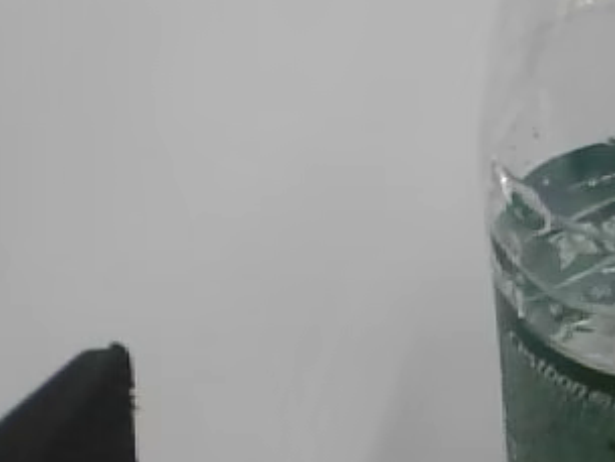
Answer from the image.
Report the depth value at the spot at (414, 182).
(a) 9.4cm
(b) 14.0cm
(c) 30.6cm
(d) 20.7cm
c
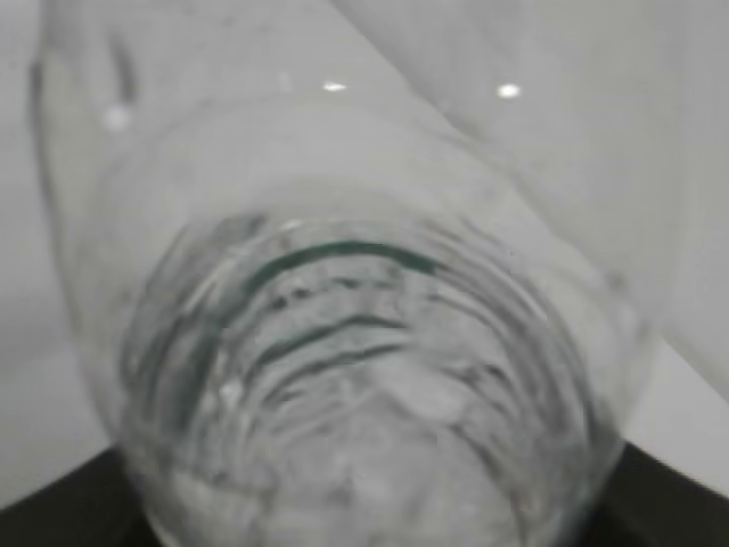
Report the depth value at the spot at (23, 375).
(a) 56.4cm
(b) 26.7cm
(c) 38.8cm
b
